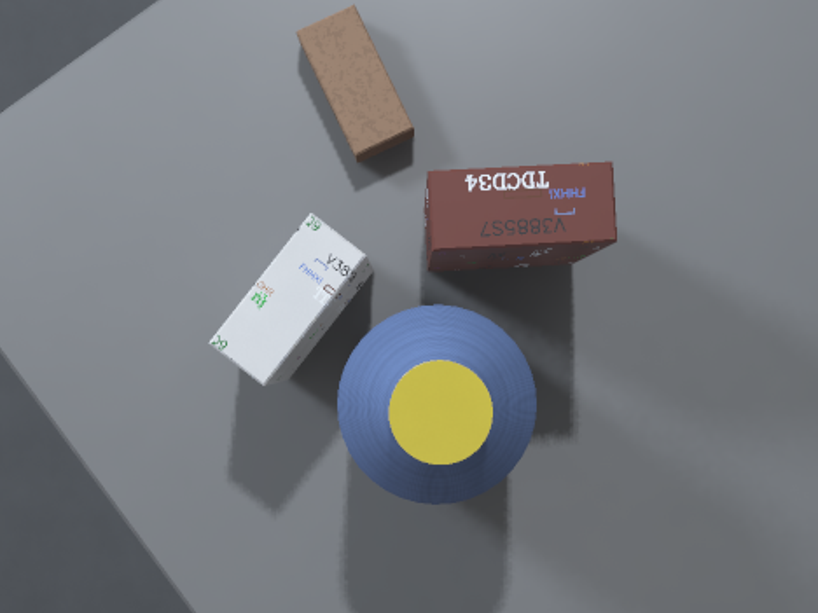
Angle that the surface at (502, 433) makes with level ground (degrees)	55
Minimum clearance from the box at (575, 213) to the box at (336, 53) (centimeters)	2.9
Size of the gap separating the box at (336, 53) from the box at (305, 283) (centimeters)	3.2
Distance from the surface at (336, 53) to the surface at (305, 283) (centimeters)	11.3
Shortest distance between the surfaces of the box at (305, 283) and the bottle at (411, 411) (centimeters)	1.8
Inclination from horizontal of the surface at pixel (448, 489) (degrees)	55
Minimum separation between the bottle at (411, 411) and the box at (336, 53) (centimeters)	6.8
